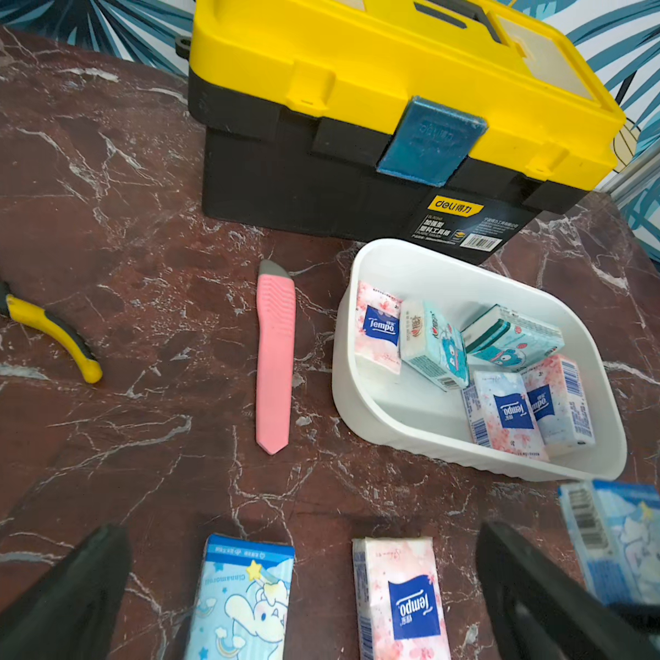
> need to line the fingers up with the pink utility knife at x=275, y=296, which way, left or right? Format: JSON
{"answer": "left"}
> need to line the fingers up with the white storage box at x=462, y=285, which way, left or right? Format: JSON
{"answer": "right"}
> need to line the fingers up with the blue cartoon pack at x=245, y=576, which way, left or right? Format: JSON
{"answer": "left"}
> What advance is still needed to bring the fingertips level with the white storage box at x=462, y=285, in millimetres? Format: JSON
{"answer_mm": 269}
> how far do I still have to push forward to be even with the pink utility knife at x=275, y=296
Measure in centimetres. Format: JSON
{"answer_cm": 23.4}
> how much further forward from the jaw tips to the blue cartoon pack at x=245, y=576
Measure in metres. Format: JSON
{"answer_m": 0.065}
